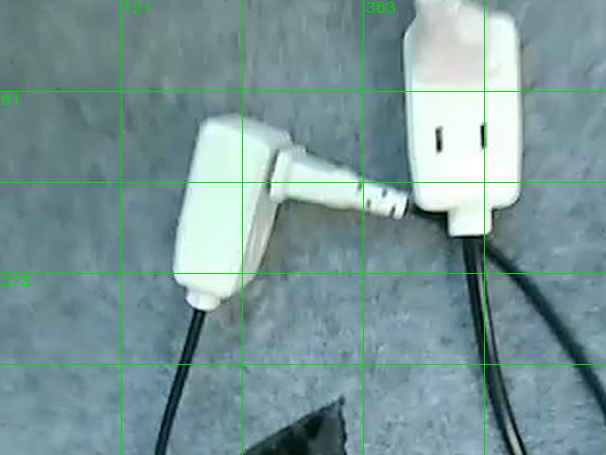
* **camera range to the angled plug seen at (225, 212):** 257 mm.
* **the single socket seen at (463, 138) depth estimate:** 238 mm.
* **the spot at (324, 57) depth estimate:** 276 mm.
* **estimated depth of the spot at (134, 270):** 305 mm.
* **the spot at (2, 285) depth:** 324 mm.
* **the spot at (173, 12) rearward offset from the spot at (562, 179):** 39 mm.
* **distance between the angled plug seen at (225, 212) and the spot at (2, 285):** 111 mm.
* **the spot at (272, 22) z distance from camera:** 281 mm.
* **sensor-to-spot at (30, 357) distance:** 323 mm.
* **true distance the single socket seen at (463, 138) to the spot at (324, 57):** 60 mm.
